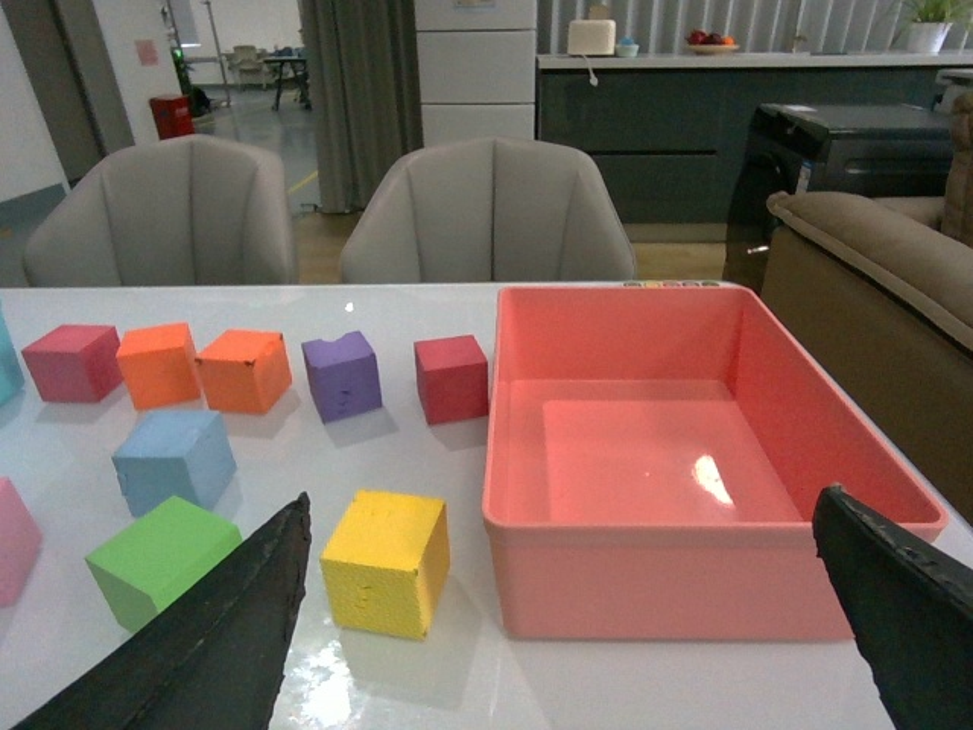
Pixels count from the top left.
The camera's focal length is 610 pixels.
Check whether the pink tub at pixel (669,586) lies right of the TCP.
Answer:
Yes.
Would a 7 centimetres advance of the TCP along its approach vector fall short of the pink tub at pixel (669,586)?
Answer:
Yes.
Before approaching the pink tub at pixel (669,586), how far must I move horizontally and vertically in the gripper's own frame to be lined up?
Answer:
Right by 9.4 centimetres / down by 20.3 centimetres.
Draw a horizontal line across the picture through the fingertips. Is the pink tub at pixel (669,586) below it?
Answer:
Yes.
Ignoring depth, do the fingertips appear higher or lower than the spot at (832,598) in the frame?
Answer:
Higher.
